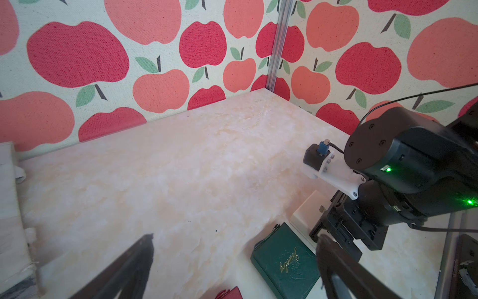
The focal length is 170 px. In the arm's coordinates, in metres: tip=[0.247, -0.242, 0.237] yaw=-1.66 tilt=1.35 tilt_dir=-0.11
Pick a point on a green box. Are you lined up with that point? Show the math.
Green box: at (284, 261)
Where the gripper would land if it went straight down: below the image
Error right in the image ≈ 0.093 m
Error up in the image ≈ 0.052 m
Image right, in the arm's axes = (cos(yaw), sin(yaw)) = (cos(-1.66), sin(-1.66)) = (-0.089, -0.996)
Image up, in the arm's axes = (-sin(yaw), cos(yaw)) = (0.996, -0.089)
Move = error right × image right + error up × image up = 0.093 × (-0.089, -0.996) + 0.052 × (0.996, -0.089) = (0.044, -0.097) m
New position = tip + move = (0.247, -0.242) + (0.044, -0.097) = (0.291, -0.339) m
Length of the move = √(0.044² + (-0.097)²) = 0.107 m
Lined up (within 0.02 m)? 0.107 ≥ 0.02, so no
